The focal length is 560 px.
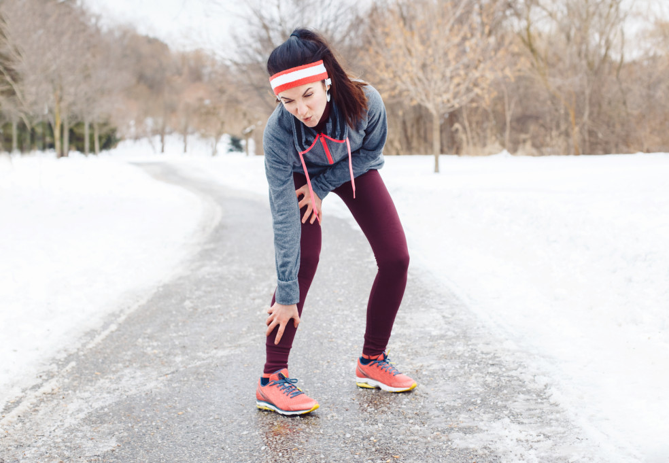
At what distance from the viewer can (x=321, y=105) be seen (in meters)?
2.43

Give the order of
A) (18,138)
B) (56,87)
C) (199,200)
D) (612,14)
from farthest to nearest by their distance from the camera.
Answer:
(18,138), (56,87), (612,14), (199,200)

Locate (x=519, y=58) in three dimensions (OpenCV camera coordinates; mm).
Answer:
(7877, -7371, 23703)

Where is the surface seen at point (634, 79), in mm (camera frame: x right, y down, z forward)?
(11096, -5630, 20609)

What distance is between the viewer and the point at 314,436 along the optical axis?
2.54 meters

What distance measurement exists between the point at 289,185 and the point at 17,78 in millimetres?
23609

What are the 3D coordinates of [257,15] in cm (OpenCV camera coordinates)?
(-322, -902, 2325)

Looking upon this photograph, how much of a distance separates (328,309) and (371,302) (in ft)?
5.68

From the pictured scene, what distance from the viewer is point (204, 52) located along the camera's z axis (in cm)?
2475

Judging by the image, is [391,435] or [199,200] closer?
[391,435]

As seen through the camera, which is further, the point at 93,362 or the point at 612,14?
the point at 612,14

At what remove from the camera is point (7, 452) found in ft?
8.10

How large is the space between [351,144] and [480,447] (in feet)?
4.84

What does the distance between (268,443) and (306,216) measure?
106cm

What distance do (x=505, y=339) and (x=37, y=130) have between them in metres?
42.2

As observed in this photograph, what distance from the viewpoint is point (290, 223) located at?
102 inches

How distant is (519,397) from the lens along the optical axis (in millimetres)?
2828

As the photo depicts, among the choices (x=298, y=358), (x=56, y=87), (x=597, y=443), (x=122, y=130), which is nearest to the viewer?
(x=597, y=443)

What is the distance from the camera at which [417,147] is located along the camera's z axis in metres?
29.4

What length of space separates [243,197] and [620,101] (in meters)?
15.5

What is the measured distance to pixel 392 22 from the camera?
61.4 ft

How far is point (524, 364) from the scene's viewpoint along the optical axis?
10.6 ft

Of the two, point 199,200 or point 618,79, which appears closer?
point 199,200
